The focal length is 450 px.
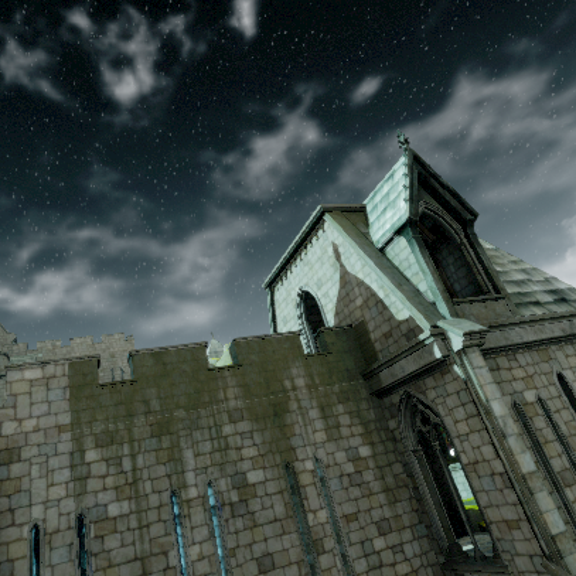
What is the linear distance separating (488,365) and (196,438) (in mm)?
8274

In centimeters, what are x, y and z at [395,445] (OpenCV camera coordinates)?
(326, 483, 1494)

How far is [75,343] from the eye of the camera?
46.4m

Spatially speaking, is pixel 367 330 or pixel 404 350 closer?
pixel 404 350

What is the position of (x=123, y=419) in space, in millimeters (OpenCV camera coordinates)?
(-4432, 3491, 12030)

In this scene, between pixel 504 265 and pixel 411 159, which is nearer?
pixel 411 159

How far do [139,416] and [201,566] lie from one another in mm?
3864

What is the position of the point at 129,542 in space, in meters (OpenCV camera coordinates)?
(-3.81, 6.00, 10.90)

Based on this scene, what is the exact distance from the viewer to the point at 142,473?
38.2ft

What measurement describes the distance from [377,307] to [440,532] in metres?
6.45

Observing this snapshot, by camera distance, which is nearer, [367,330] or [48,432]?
[48,432]

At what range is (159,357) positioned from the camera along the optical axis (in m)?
13.2

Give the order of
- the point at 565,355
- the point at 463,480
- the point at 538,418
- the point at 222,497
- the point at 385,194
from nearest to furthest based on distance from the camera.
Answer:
the point at 222,497, the point at 538,418, the point at 565,355, the point at 385,194, the point at 463,480

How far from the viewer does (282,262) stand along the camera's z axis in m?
20.2

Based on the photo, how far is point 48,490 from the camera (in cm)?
1068

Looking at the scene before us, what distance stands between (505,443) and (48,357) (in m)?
44.6

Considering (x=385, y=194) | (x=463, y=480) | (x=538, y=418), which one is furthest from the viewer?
(x=463, y=480)

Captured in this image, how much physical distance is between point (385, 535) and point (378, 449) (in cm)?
225

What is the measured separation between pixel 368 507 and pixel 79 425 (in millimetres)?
8327

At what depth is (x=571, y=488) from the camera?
12317 millimetres

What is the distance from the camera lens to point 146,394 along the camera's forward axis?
1255 cm

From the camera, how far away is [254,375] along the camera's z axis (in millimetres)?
14068

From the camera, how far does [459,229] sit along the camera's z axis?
1551 centimetres
